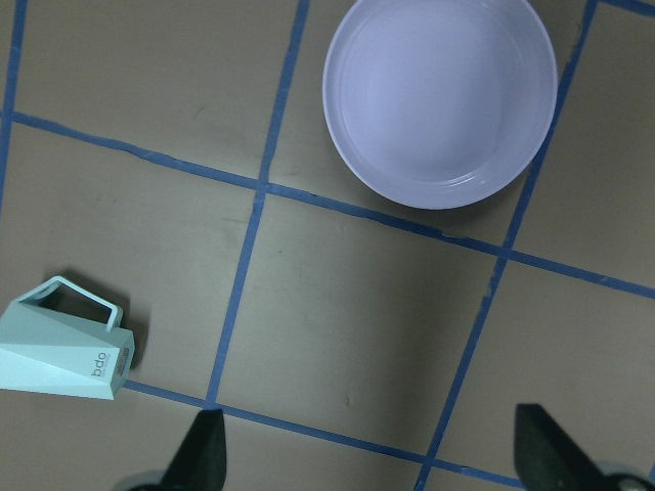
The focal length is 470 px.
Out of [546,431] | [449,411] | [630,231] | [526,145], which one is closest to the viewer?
[546,431]

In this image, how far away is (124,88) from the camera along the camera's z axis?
43.0 centimetres

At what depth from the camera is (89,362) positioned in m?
0.423

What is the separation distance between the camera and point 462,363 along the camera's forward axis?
0.487 m

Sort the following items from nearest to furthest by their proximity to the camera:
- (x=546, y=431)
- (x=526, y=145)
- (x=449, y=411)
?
1. (x=546, y=431)
2. (x=526, y=145)
3. (x=449, y=411)

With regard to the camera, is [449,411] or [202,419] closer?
[202,419]

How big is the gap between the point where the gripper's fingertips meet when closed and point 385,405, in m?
0.358

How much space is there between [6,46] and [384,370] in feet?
1.534

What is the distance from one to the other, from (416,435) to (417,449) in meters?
0.017

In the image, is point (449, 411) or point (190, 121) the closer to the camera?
point (190, 121)

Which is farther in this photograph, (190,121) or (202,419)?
(190,121)

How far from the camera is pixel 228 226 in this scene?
45.7 cm

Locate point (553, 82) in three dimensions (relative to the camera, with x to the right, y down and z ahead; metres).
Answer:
(0.189, -0.140, 0.402)

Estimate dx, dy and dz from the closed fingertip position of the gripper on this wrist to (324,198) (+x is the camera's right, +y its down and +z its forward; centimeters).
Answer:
(-1.7, -10.4, 29.0)

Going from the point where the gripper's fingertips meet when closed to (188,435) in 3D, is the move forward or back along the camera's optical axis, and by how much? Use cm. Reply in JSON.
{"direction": "back", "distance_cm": 3.2}

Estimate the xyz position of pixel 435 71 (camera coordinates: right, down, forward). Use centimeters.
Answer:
(9.3, -15.6, 42.0)

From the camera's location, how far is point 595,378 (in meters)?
0.490

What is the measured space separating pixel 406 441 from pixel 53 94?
48.7 centimetres

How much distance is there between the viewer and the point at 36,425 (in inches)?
19.93

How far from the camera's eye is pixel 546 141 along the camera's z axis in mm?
436

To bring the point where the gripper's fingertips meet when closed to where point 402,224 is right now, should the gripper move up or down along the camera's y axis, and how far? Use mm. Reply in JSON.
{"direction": "up", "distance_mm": 79}

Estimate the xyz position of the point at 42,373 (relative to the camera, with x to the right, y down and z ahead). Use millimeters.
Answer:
(-253, 111, 416)

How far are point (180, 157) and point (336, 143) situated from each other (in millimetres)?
148

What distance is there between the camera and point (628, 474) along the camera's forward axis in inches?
20.09

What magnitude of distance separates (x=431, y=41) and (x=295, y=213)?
19.5 centimetres

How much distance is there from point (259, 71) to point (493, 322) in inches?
13.01

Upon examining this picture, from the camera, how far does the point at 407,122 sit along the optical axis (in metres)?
0.429
